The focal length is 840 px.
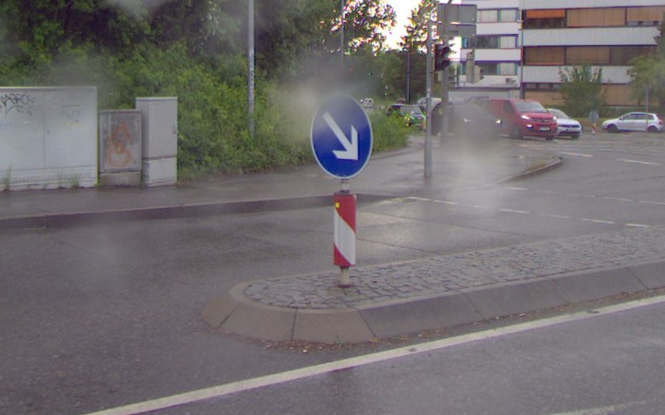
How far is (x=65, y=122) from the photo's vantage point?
41.9 feet

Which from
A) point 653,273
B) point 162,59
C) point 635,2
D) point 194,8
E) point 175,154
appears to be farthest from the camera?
point 635,2

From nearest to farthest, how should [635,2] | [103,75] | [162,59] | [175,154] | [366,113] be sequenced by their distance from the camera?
[366,113] → [175,154] → [103,75] → [162,59] → [635,2]

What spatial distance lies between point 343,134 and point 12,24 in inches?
470

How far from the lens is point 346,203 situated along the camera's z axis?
6213mm

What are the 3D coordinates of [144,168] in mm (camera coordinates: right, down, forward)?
(-3164, -611, 13837)

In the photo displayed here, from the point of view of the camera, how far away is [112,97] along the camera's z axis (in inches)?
640

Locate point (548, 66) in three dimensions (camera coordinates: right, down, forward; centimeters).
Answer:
(1908, -1222, 7654)

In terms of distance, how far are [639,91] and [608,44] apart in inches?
441

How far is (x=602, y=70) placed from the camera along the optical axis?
74818mm

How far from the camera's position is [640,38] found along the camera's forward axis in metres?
73.4

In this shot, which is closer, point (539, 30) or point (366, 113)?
point (366, 113)

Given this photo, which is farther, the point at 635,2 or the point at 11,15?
the point at 635,2

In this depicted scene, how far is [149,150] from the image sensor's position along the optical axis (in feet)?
45.5

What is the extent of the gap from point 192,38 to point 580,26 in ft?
196

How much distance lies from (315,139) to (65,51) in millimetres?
11171

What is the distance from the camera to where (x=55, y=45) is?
52.3 feet

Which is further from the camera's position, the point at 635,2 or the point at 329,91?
the point at 635,2

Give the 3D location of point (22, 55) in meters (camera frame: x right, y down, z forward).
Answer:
(-6.03, -2.81, 15.57)

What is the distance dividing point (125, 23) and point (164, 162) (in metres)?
5.60

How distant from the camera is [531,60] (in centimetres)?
7704

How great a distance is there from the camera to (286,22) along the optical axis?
1000 inches

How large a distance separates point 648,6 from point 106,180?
6863 centimetres
